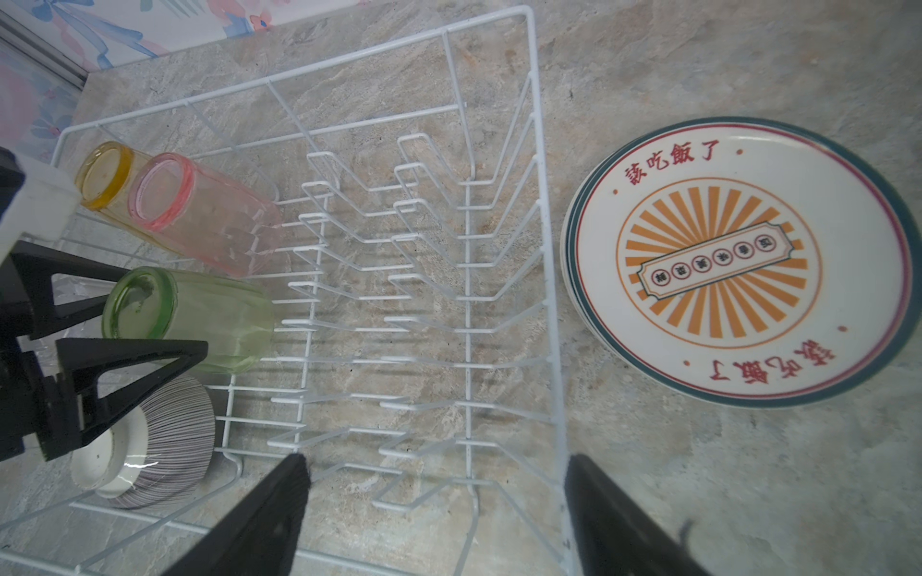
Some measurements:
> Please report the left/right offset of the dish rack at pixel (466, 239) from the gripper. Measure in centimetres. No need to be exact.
Right by 3 centimetres.
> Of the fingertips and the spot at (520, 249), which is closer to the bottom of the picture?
The fingertips.
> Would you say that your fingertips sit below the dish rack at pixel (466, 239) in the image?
Yes.
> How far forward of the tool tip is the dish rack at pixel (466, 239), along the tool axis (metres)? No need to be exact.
0.20 metres.
